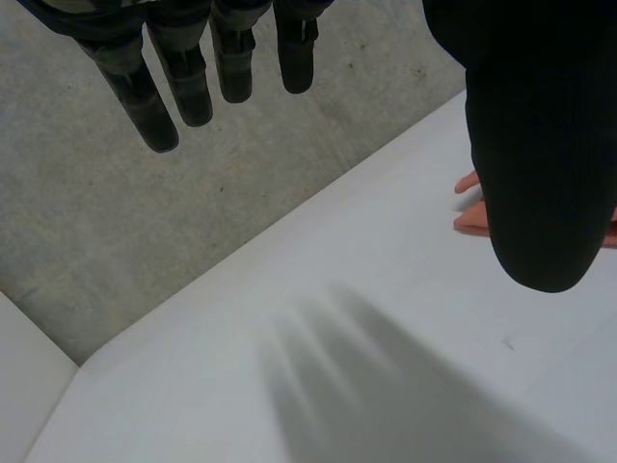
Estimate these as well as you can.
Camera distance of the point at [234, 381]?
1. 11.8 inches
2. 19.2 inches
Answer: 1
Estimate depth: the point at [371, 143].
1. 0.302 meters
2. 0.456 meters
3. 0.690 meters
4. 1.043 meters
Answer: 3
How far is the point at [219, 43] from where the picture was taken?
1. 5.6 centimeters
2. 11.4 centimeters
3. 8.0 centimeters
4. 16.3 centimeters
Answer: 4
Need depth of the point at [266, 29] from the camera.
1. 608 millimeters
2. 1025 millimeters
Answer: 1
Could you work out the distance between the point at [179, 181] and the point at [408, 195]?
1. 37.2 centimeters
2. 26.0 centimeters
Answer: 1
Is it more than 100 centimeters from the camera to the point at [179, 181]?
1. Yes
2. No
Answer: 2
